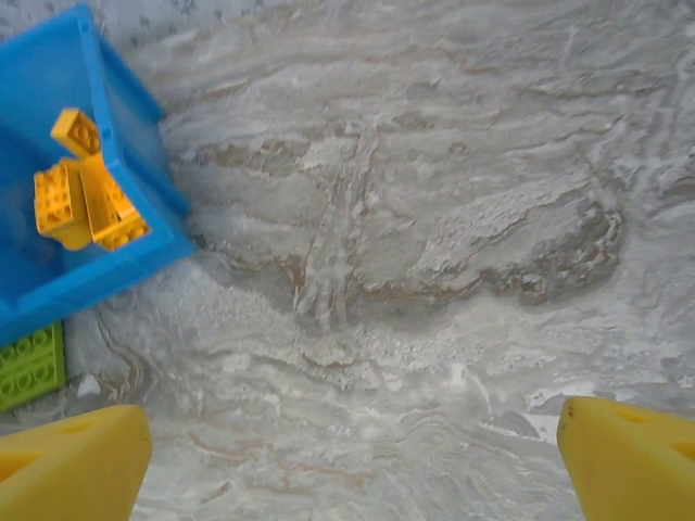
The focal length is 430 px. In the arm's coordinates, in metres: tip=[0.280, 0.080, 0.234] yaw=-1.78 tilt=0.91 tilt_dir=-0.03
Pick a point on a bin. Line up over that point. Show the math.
Bin: at (130, 261)
Where the gripper would land: (424, 447)
Error right in the picture ~ -0.213 m
Error up in the picture ~ 0.138 m
Picture right, in the arm's axes = (cos(yaw), sin(yaw)) = (cos(-1.78), sin(-1.78)) = (-0.208, -0.978)
Picture up, in the arm's axes = (-sin(yaw), cos(yaw)) = (0.978, -0.208)
Move = error right * picture right + error up * picture up = -0.213 * (-0.208, -0.978) + 0.138 * (0.978, -0.208) = (0.179, 0.180) m
New position = tip + move = (0.280, 0.080) + (0.179, 0.180) = (0.459, 0.260) m
Distance to move = sqrt(0.179**2 + 0.180**2) = 0.254 m
Lined up before the move (within 0.02 m)? 0.254 >= 0.02, so no
